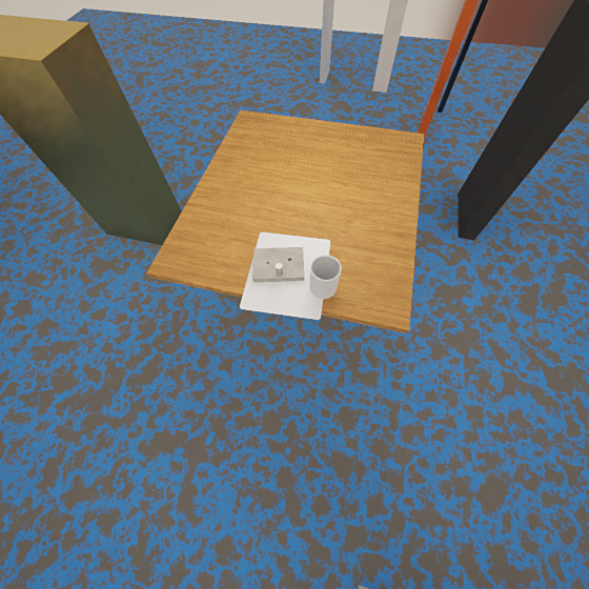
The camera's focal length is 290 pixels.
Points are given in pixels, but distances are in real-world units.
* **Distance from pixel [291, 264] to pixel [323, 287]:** 183 mm
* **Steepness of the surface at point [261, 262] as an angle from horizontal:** 1 degree
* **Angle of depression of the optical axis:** 62 degrees
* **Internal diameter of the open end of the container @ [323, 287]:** 95 mm
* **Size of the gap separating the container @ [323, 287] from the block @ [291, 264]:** 24 mm
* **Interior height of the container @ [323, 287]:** 124 mm
